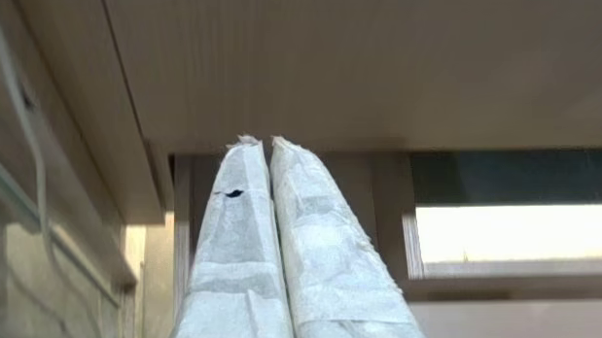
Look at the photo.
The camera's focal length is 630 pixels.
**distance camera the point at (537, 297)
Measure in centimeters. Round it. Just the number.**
81

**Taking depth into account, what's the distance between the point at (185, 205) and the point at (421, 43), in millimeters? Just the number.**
332

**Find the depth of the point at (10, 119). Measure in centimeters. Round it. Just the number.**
38

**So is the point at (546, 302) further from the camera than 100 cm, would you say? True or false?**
False.

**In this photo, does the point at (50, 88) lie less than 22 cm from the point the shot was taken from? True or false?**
False.

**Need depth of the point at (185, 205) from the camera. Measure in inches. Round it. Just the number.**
27

